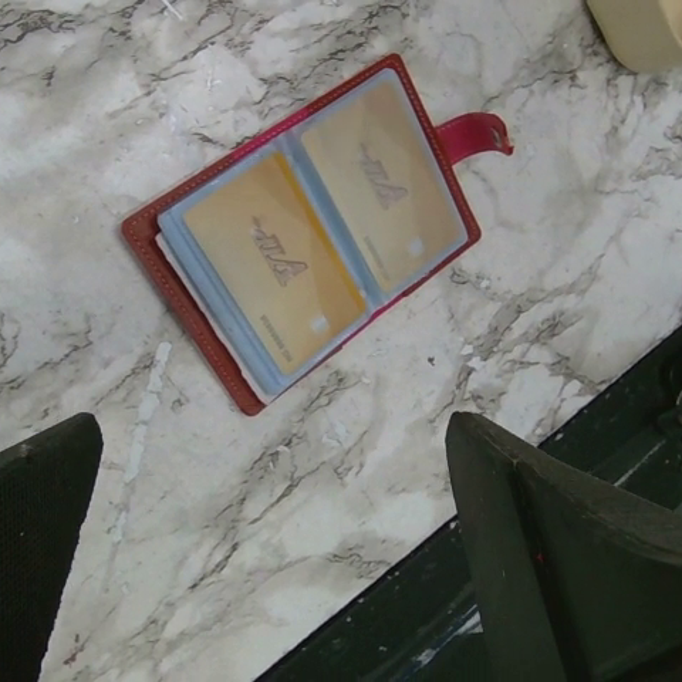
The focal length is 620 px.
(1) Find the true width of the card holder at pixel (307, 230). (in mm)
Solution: 99 mm
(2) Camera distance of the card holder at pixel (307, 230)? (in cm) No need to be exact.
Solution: 28 cm
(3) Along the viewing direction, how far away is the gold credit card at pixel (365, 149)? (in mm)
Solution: 285 mm
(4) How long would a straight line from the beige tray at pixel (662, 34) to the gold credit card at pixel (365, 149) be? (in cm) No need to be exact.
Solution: 19 cm
